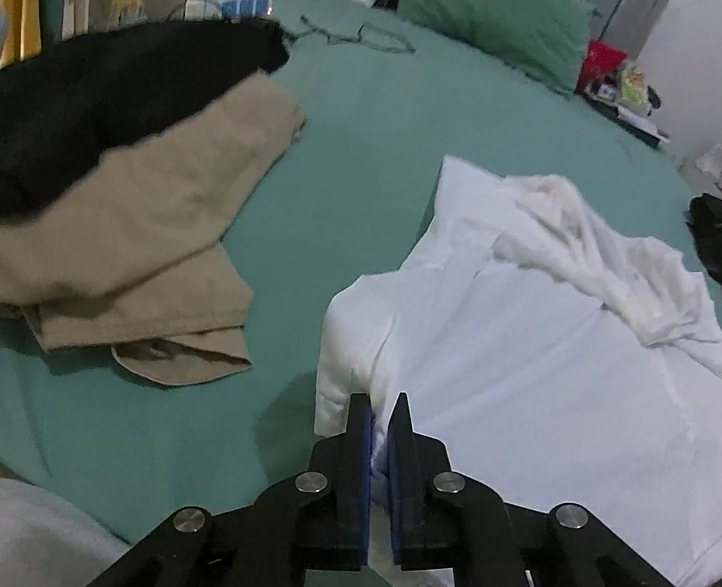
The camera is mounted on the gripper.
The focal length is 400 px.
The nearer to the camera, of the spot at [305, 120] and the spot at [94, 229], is the spot at [94, 229].
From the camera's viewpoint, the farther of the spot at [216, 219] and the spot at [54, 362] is the spot at [216, 219].
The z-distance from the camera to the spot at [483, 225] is 14 in.
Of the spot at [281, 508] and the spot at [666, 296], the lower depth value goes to the spot at [281, 508].
